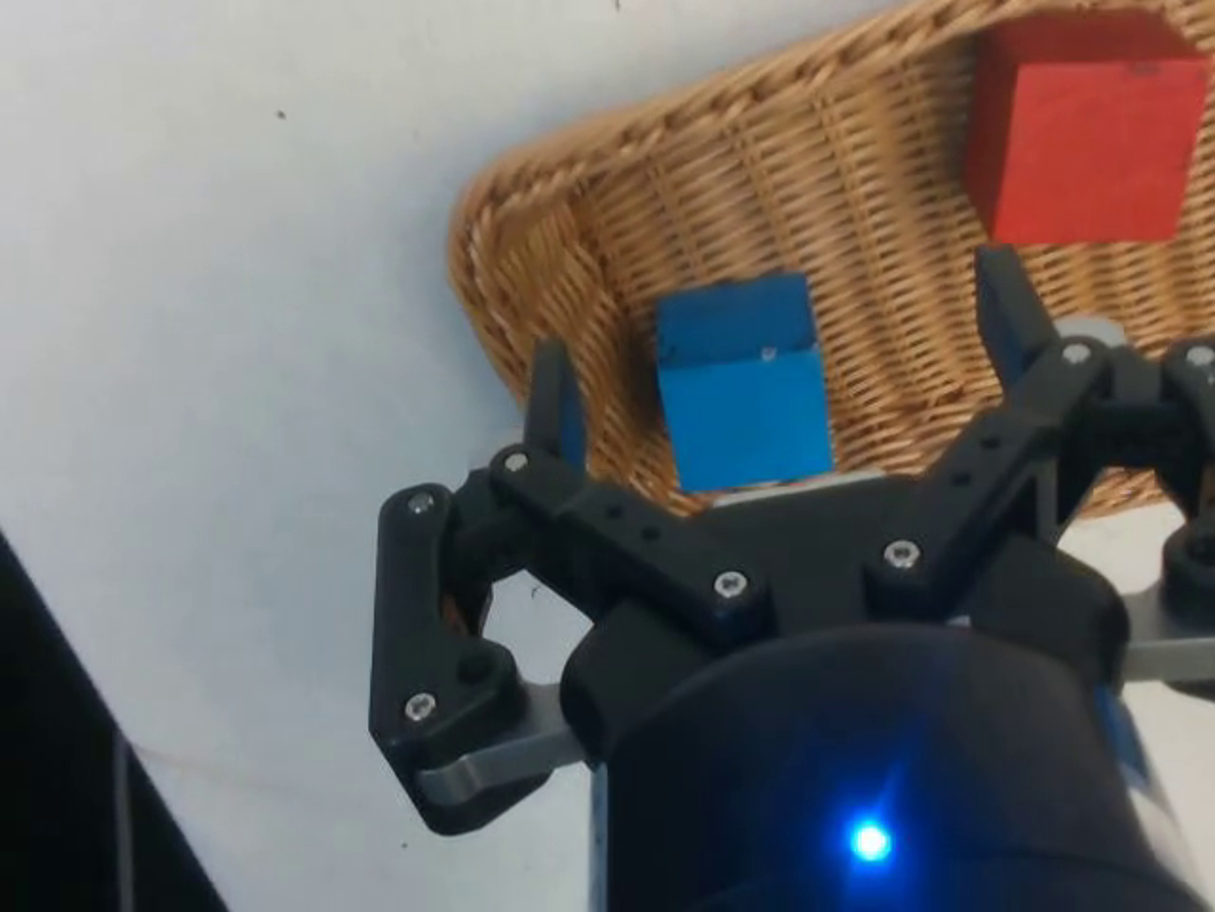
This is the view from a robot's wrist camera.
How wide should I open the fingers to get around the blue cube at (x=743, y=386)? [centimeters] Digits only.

4.8

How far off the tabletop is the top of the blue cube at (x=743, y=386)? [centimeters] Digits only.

6.9

